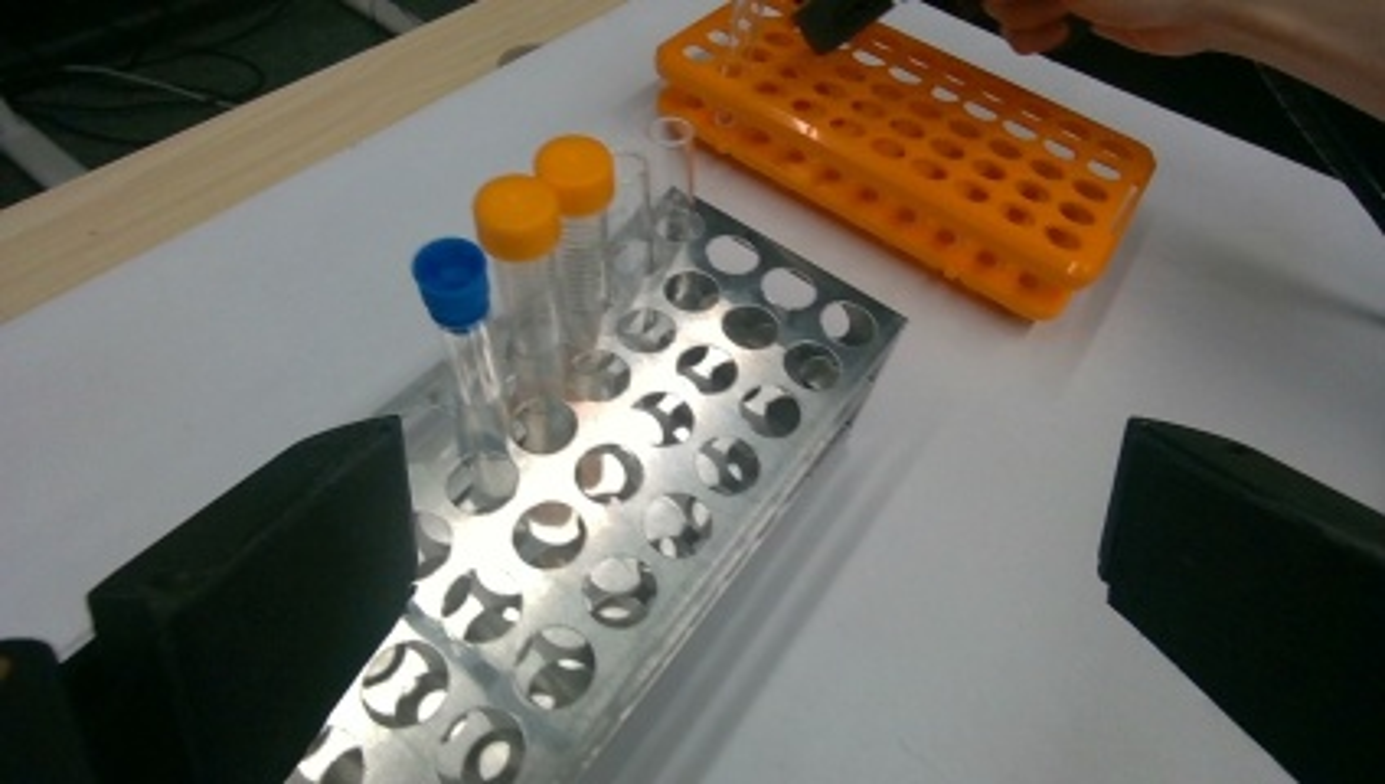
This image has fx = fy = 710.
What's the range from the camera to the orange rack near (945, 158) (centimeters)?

34 centimeters or so.

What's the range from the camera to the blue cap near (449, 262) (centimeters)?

16 centimeters or so.

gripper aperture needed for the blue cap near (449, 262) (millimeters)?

roughly 15 millimeters

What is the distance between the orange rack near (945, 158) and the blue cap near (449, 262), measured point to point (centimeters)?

About 27 centimeters apart.

